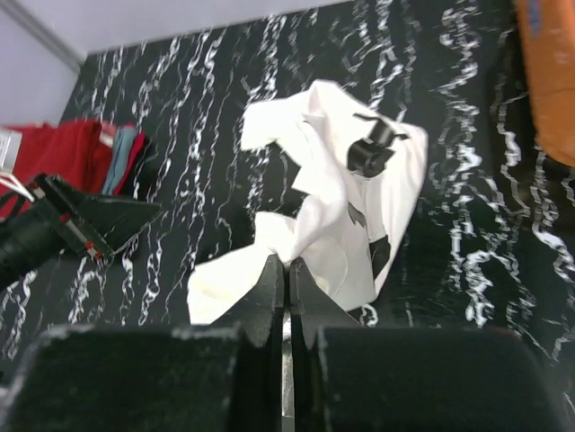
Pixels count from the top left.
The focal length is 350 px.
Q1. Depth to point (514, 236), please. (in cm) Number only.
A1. 41.9

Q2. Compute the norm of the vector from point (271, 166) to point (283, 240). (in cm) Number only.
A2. 42.8

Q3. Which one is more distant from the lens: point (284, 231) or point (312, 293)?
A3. point (284, 231)

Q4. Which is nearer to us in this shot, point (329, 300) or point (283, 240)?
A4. point (329, 300)

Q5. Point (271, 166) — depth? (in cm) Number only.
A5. 56.8

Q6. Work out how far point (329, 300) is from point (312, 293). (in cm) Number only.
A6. 0.6

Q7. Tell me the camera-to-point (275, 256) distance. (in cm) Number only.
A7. 14.3

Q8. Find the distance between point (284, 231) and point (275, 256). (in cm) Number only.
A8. 1.5

